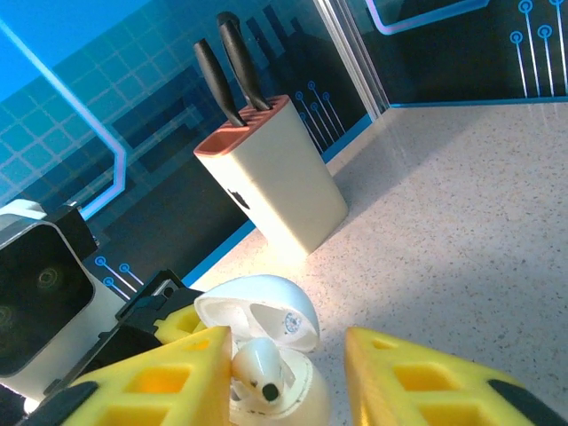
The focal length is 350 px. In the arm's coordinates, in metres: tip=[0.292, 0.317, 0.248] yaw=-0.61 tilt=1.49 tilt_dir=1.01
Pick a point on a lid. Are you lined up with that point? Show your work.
Lid: pixel (257, 305)
Going straight down, the gripper lands at: (298, 354)
Offset right in the picture ~ -0.008 m
Offset up in the picture ~ 0.014 m
Picture right, in the arm's axes = (cos(yaw), sin(yaw)) = (cos(-0.61), sin(-0.61)) = (0.820, -0.573)
Picture up, in the arm's axes = (-sin(yaw), cos(yaw)) = (0.573, 0.820)
Move = offset right * picture right + offset up * picture up = -0.008 * (0.820, -0.573) + 0.014 * (0.573, 0.820) = (0.001, 0.016) m
New position = tip + move = (0.292, 0.317) + (0.001, 0.016) = (0.293, 0.333) m
Distance to move = sqrt(0.001**2 + 0.016**2) = 0.016 m
Lined up (within 0.02 m)? 0.016 < 0.02, so yes
